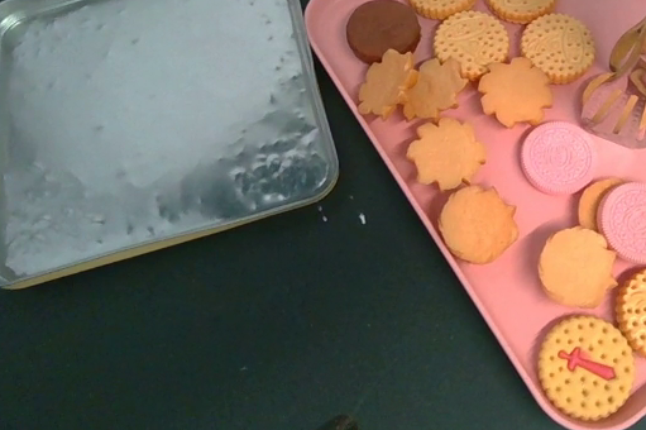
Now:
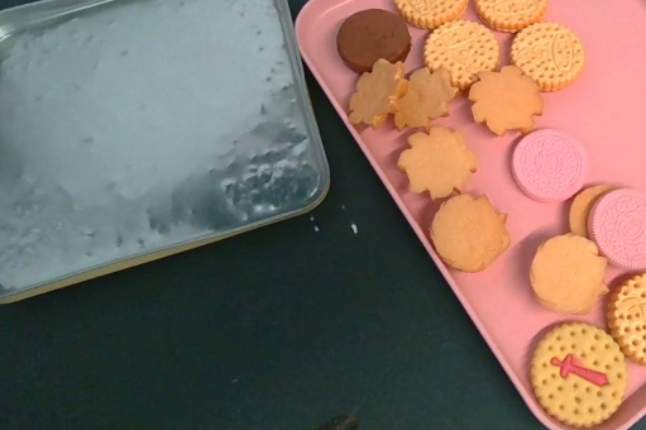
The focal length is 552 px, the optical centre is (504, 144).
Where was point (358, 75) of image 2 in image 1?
[367, 65]
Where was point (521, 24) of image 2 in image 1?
[531, 16]
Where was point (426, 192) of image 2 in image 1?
[435, 184]
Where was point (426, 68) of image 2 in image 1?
[436, 59]
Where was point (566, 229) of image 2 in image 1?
[575, 222]
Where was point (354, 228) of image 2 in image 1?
[362, 218]
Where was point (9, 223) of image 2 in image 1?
[20, 209]
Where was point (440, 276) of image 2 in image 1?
[448, 267]
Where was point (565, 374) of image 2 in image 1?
[573, 368]
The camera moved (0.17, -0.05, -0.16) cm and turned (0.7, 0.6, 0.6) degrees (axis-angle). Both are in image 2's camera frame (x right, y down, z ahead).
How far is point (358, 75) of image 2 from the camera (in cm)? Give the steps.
Match in image 1: (367, 65)
Lens distortion: small
Corrected for the turn = (367, 65) rotated by (-0.7, -0.6, -0.6) degrees = (360, 73)
Parallax in x = 360 - 358 = 2 px, too small to triangulate
Estimated depth: about 33.6 cm
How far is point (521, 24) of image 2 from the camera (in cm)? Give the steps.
Match in image 1: (531, 16)
Lens distortion: small
Corrected for the turn = (531, 16) rotated by (-0.7, -0.6, -0.6) degrees = (524, 23)
Parallax in x = 524 - 521 = 3 px, too small to triangulate
Estimated depth: about 35.2 cm
